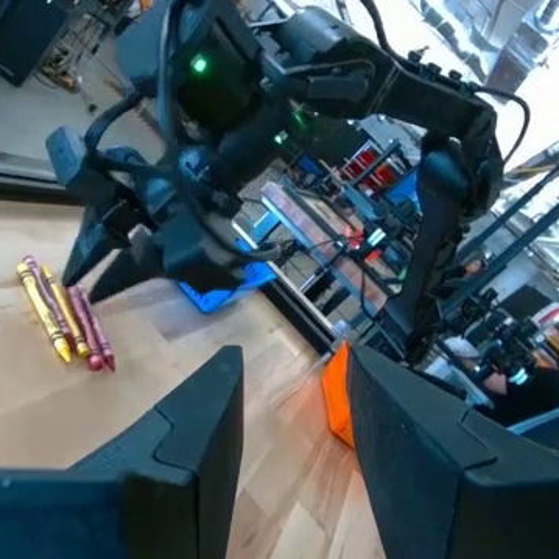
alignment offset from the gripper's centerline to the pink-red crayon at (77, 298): left by 15.5 centimeters, then down by 9.3 centimeters
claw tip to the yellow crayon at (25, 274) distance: 33.0 centimeters
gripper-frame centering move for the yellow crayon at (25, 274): left by 18.6 centimeters, then down by 6.8 centimeters
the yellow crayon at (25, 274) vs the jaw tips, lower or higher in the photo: higher
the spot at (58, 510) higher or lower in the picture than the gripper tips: lower
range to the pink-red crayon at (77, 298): 40.5 centimeters
